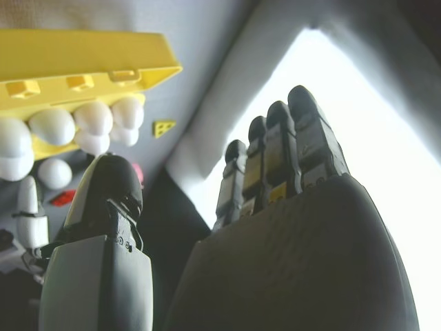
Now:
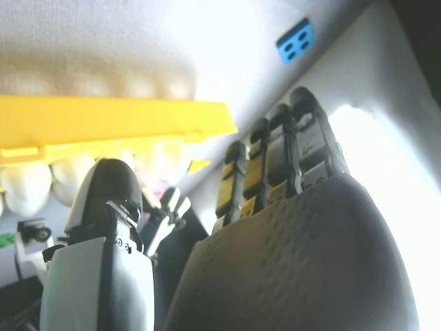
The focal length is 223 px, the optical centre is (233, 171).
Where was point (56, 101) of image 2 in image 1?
out of view
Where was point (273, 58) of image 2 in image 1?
out of view
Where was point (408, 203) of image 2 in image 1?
[379, 127]
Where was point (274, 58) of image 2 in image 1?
out of view
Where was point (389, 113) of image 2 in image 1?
[350, 28]
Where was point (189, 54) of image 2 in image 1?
out of view
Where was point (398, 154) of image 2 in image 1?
[364, 73]
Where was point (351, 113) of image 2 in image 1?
[311, 36]
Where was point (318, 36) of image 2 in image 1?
out of view
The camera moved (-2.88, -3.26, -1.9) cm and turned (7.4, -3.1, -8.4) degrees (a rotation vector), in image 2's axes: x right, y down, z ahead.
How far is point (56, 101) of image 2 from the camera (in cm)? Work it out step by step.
Same point in image 1: out of view, so can't triangulate
Depth ≈ 14.6 cm
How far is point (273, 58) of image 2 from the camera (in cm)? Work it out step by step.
Same point in image 1: out of view, so can't triangulate
Depth ≈ 29.0 cm
